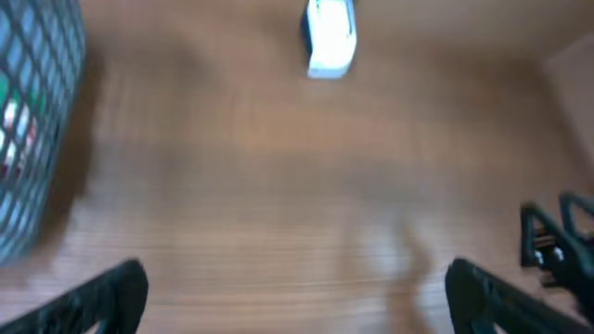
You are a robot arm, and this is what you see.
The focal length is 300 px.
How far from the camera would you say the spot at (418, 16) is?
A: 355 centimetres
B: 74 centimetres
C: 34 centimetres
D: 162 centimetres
B
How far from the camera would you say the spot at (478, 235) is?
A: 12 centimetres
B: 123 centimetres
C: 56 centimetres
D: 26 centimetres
C
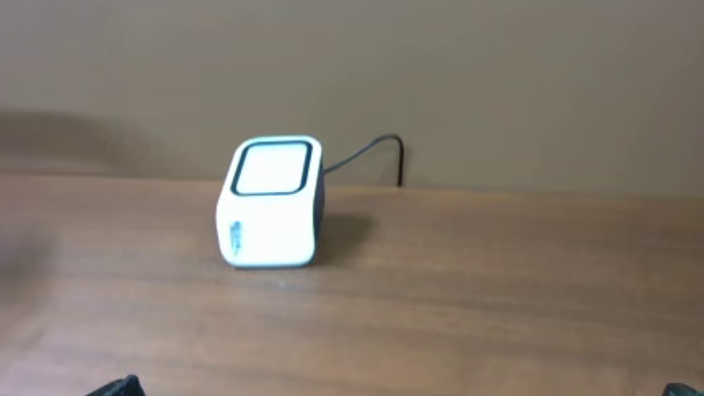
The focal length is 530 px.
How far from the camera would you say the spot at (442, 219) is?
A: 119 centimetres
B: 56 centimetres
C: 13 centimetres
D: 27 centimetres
B
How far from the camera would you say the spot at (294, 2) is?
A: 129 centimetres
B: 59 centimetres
B
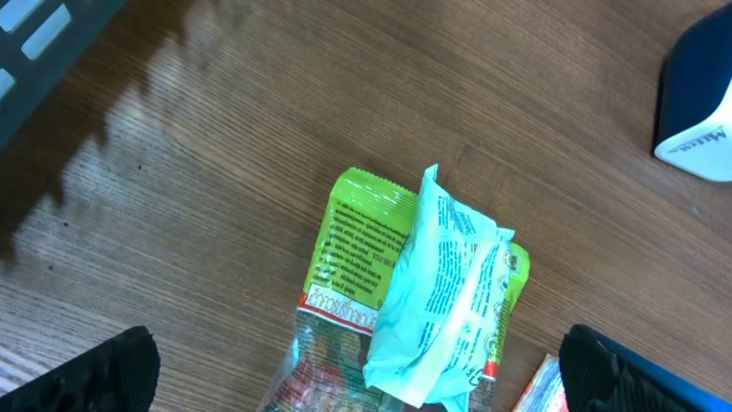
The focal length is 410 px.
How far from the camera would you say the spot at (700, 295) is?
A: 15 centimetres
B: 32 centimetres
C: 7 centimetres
B
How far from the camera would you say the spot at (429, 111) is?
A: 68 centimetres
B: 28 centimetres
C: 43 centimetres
B
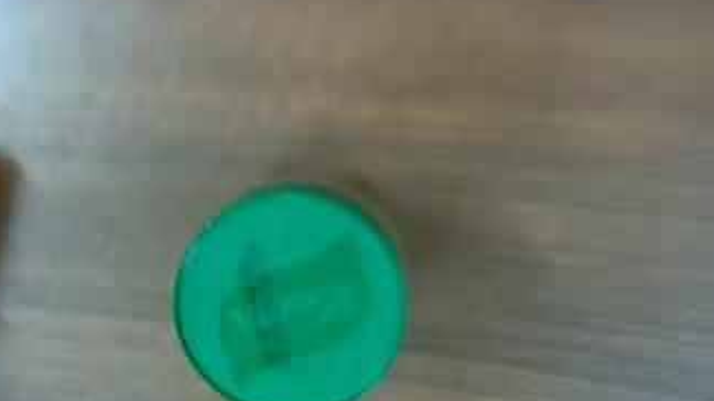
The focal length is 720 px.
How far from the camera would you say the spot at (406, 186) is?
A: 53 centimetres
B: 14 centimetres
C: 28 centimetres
C
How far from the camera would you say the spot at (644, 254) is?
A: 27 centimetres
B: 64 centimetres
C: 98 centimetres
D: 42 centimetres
A
